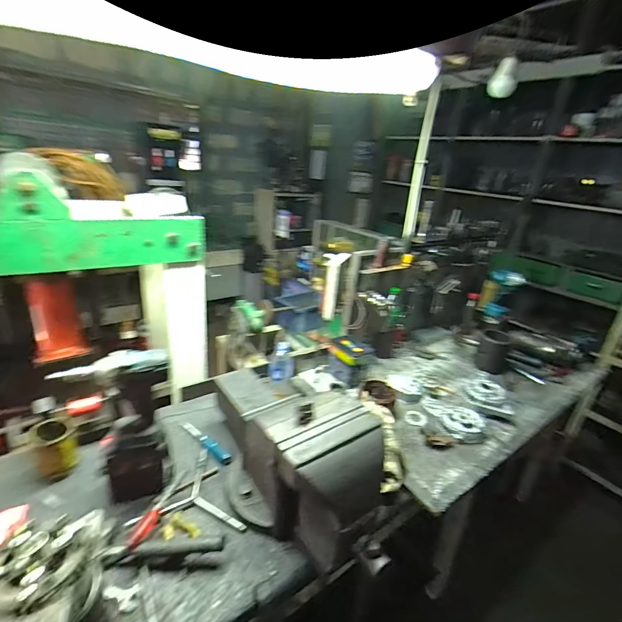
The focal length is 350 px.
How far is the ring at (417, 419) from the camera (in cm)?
102.5
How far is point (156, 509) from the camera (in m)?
0.711
